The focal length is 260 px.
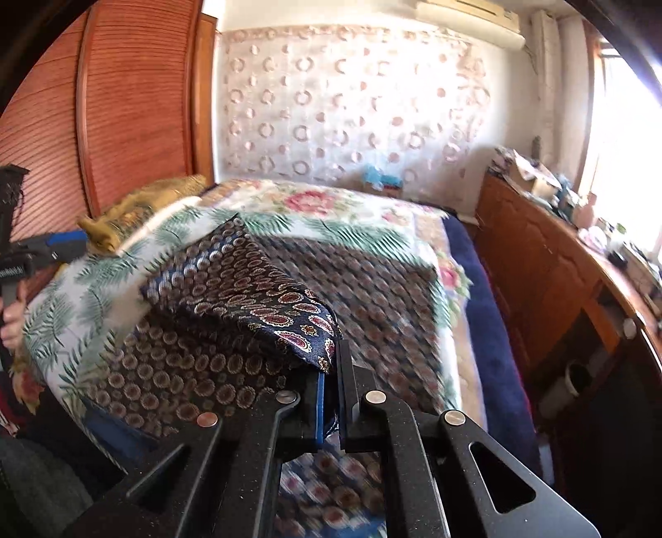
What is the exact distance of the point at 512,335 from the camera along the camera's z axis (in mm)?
1148

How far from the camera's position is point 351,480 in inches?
6.14

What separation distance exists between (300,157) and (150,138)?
50.66 inches

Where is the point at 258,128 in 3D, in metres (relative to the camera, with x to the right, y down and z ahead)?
(-0.606, -1.284, 1.834)

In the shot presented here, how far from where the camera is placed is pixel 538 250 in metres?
1.01

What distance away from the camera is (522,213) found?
3.817 feet

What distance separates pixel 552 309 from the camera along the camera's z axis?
2.801 feet

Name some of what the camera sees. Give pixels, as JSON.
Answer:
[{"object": "wooden slatted wardrobe", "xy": [104, 124]}]

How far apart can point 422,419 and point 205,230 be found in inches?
18.78

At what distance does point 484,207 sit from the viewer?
5.505 ft

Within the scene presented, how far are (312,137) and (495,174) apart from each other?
144.1 centimetres

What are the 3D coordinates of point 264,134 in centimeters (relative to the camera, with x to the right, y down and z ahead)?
(-55.2, -123.0, 185.9)

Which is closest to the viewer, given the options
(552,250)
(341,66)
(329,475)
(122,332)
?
(329,475)

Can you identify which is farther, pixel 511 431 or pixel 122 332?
pixel 511 431

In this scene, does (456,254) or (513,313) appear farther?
(513,313)

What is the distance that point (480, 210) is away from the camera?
174.9 cm

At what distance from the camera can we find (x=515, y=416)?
1.343 feet

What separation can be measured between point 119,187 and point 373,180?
5.326ft
